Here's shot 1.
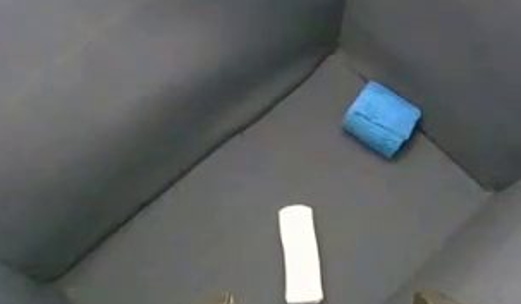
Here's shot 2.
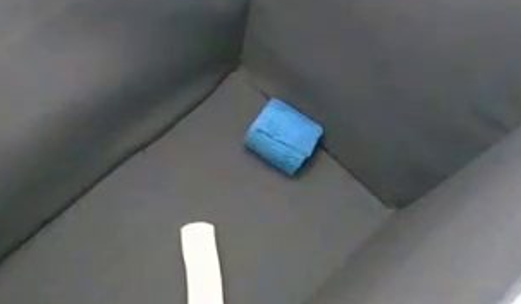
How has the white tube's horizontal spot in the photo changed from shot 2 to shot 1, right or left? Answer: right
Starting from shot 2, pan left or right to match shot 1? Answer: left
